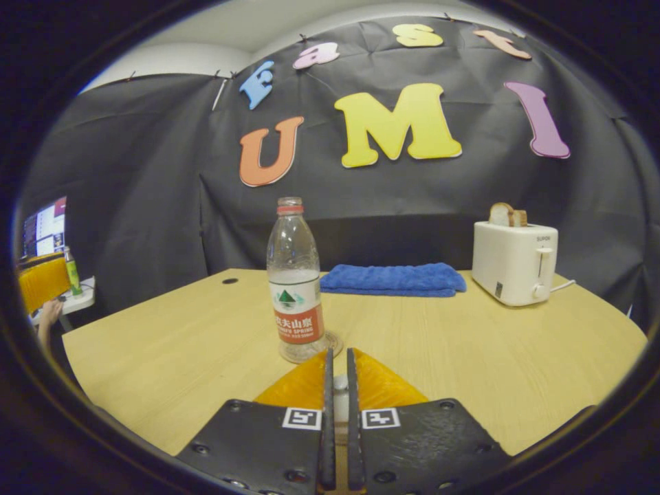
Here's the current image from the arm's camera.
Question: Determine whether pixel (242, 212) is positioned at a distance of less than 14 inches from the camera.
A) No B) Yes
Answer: A

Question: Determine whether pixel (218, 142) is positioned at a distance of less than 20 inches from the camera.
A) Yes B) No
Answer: B

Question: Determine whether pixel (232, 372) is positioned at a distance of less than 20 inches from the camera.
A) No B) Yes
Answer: B

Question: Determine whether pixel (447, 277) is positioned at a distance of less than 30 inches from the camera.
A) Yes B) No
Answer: A

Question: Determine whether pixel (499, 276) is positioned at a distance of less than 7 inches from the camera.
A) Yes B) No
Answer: B

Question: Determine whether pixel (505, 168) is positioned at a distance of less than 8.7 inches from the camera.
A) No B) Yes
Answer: A

